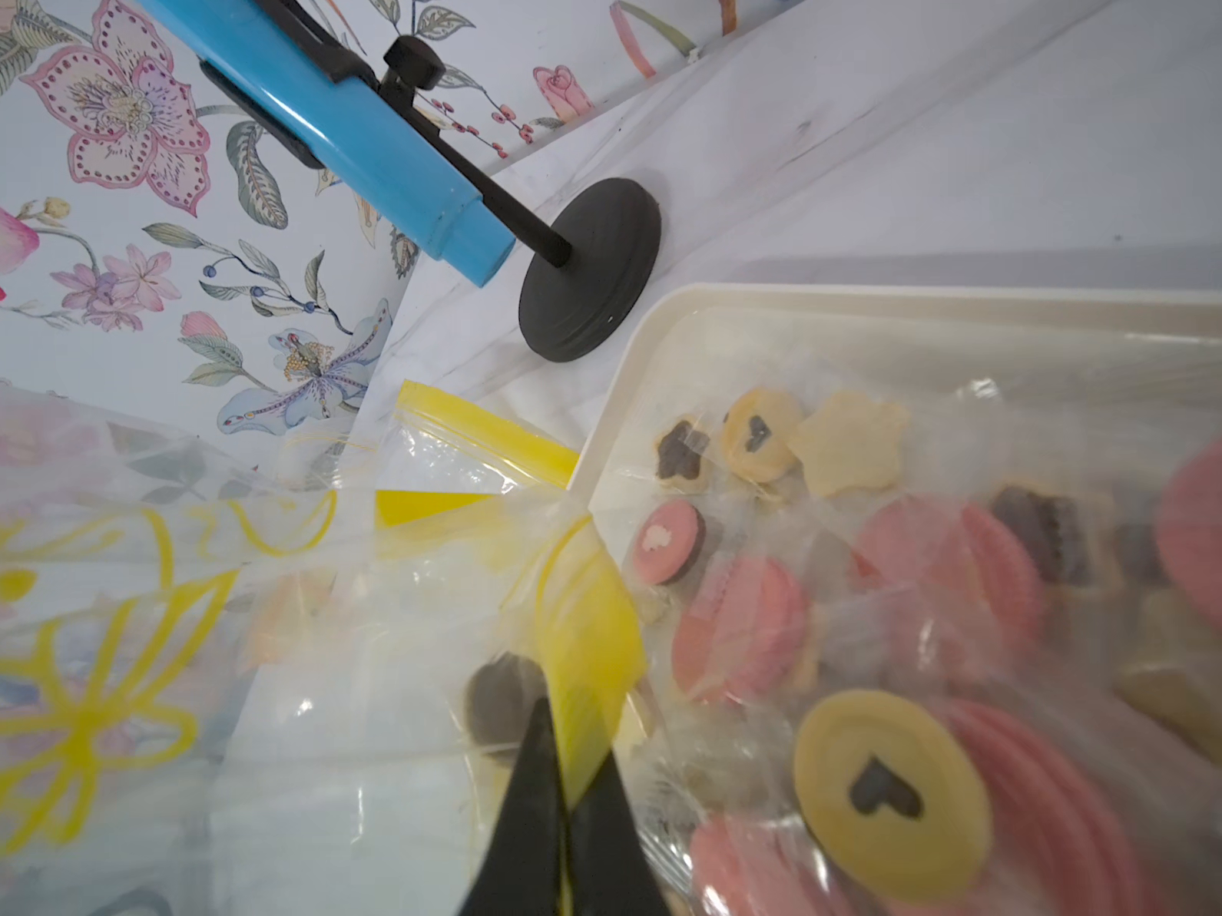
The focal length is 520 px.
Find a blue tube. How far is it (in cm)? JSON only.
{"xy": [349, 126], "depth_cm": 18.3}
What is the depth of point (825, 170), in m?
0.211
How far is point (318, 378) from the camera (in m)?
0.647
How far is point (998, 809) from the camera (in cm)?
9.0
